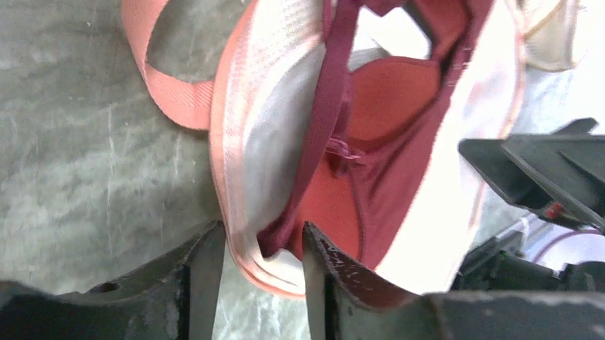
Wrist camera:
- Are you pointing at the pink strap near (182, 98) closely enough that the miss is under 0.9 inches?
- No
